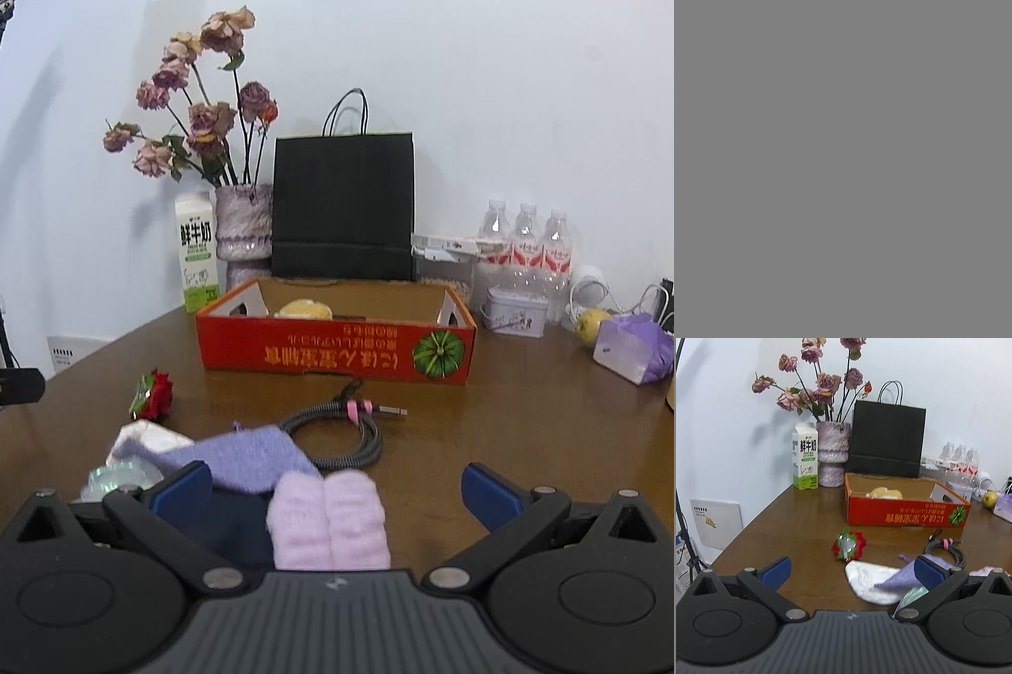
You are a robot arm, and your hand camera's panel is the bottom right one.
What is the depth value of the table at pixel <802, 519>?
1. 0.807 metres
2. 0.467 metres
2.
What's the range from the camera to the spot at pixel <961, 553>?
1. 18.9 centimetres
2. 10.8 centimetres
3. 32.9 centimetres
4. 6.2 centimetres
3.
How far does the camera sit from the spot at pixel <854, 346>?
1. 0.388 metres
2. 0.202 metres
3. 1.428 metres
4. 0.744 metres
1.
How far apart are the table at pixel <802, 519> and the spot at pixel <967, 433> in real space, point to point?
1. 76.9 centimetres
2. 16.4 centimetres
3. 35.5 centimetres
1.
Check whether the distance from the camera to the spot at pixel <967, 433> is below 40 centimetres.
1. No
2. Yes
1.
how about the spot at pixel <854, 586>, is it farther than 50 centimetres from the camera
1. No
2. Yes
1.
